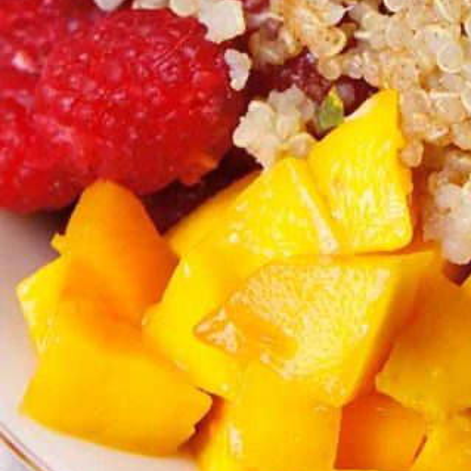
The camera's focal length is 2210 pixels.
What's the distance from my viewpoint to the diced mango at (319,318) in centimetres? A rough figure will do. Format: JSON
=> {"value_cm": 20}
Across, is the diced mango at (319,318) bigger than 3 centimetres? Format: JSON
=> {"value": false}
